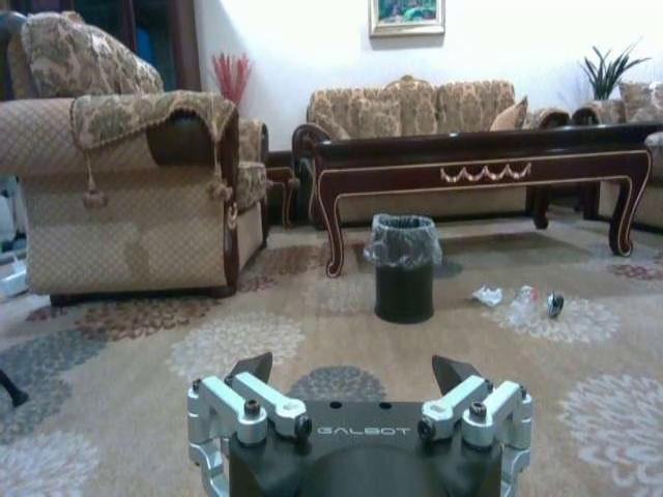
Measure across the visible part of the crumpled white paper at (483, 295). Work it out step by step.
Physical span: about 11.2 cm
Edge pixels: (471, 295), (502, 297)
Span in the image = sqrt((502 - 471)^2 + (297 - 295)^2) = 31 px
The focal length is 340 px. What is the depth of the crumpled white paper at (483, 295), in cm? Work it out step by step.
Depth = focal length * physical span / span in the image = 340 * 11.2 / 31 = 122.8 cm
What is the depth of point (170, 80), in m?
3.177
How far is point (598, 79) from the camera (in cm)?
330.1
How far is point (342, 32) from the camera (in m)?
3.402
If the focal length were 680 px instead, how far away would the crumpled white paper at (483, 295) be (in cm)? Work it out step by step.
Depth = focal length * physical span / span in the image = 680 * 11.2 / 31 = 245.7 cm
